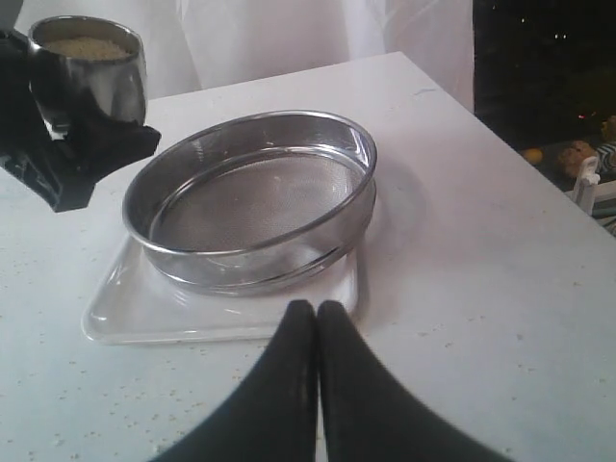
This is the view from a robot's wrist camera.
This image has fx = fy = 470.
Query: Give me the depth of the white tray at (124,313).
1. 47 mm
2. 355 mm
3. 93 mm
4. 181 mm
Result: 2.
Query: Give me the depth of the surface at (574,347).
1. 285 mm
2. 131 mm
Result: 1.
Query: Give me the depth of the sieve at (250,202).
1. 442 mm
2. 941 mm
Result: 1.
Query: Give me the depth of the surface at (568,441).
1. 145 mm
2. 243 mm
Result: 2.
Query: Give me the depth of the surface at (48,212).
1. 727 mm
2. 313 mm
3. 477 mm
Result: 3.
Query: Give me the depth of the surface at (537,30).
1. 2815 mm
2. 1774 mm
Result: 2.
